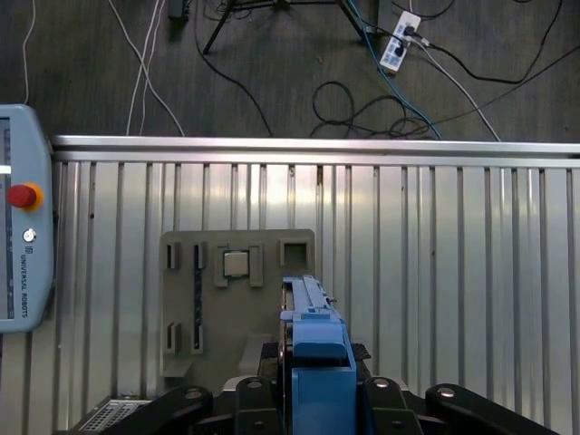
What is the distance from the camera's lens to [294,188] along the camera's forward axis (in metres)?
0.51

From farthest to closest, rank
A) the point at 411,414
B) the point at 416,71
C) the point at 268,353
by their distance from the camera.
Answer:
the point at 416,71
the point at 268,353
the point at 411,414

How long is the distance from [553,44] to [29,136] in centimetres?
177.1

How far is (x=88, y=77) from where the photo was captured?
1.37m

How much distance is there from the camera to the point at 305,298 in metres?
0.18

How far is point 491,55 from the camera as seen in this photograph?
1.40 meters

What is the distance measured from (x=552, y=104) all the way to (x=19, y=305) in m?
1.76

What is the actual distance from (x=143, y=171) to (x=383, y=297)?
1.246ft

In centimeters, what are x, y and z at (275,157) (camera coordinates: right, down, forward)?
(-1.8, -9.1, 50.8)

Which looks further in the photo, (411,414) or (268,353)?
(268,353)

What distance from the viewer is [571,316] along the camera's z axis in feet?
1.65

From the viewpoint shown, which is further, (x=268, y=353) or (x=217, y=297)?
(x=217, y=297)

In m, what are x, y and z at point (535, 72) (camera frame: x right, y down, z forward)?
(0.972, -0.588, 1.397)

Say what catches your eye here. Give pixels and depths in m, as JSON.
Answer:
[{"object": "grey holder", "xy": [181, 271], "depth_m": 0.488}, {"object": "desk", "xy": [452, 271], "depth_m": 0.504}]

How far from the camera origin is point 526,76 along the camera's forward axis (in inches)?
54.95

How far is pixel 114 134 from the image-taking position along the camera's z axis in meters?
1.36

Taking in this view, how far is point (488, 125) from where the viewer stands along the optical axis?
137.8cm

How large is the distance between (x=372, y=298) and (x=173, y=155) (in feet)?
1.13
